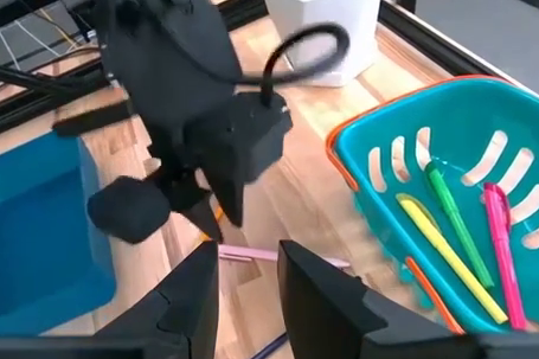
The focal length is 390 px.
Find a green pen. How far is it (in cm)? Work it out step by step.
Position in the image: (434, 173)
Edges: (429, 163), (488, 287)
Size in pixels = √((488 − 429)² + (287 − 163)²) = 137 px
Actual size ≈ 13.1 cm
Distance = focal length × actual size ÷ size in pixels = 390 × 13.1 ÷ 137 = 37.3 cm
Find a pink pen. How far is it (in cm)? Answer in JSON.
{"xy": [496, 203], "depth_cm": 35.3}
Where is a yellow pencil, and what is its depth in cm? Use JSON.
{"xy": [430, 231], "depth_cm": 36.0}
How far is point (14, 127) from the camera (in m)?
0.688
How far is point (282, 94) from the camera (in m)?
0.548
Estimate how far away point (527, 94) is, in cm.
31.2
